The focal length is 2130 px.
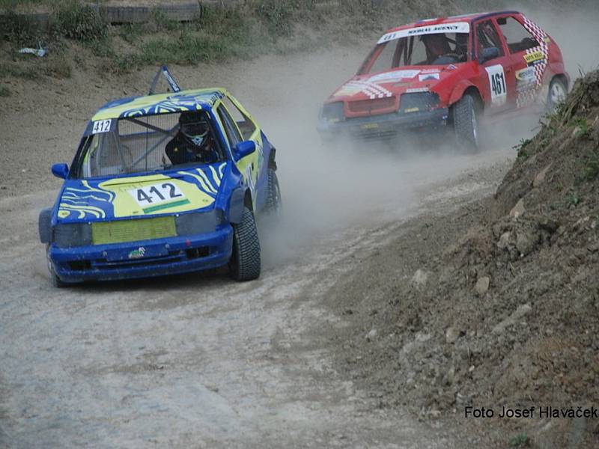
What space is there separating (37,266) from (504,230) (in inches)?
277

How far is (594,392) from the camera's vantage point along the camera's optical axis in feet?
32.5

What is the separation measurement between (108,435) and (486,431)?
6.63 feet

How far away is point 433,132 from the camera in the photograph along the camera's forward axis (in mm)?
26844

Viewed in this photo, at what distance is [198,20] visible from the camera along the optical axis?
44469 millimetres

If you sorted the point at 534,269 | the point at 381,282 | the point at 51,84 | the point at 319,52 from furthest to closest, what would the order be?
1. the point at 319,52
2. the point at 51,84
3. the point at 381,282
4. the point at 534,269

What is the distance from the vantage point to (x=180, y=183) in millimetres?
17516

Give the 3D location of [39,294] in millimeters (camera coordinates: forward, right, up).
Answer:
(17312, -2112, -568)

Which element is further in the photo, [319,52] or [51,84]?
[319,52]

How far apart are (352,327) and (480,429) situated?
3.90 m

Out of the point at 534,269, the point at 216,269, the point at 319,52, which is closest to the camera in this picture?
the point at 534,269

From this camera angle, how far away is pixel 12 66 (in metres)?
36.9

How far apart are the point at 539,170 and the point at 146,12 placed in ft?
92.9

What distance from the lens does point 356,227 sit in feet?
67.8

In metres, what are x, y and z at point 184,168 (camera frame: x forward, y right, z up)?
(18.17, -0.98, 0.48)

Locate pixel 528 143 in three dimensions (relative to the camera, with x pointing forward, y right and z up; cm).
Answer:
(1708, 184, 65)

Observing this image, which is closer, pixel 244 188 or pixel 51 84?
pixel 244 188

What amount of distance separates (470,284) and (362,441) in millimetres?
2830

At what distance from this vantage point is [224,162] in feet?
59.9

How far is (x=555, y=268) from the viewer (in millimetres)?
12055

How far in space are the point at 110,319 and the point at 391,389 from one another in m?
4.21

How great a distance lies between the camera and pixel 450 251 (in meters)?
14.4

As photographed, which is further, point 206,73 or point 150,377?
point 206,73
